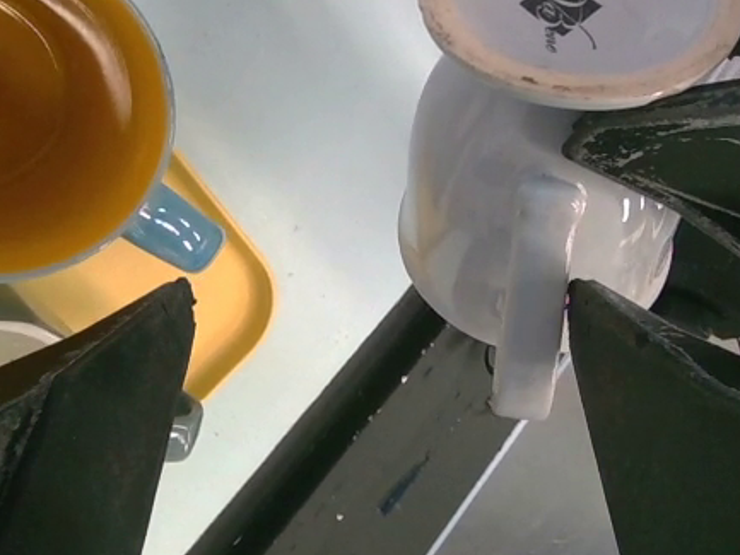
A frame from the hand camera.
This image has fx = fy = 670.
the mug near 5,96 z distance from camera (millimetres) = 247
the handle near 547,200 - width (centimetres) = 1.2
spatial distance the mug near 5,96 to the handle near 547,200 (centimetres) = 21.0
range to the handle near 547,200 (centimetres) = 14.0
